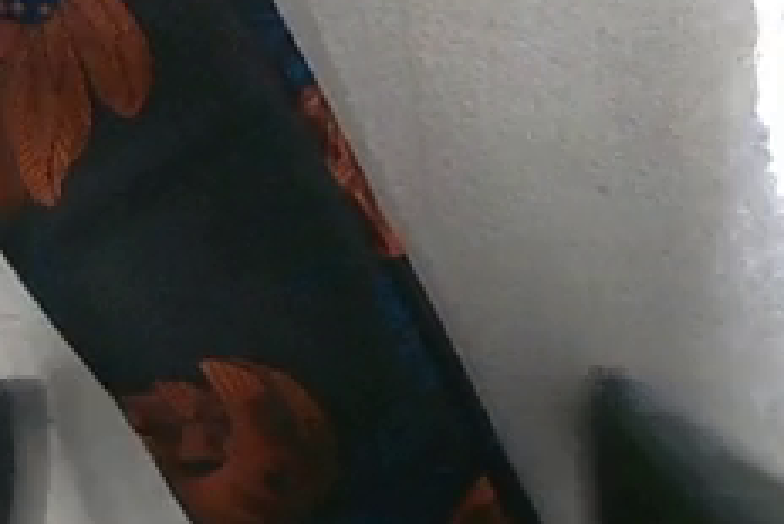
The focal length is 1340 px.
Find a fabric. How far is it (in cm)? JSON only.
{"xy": [92, 59], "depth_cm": 12.6}
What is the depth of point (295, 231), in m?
0.134
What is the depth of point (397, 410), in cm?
14.1
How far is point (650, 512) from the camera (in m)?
0.119
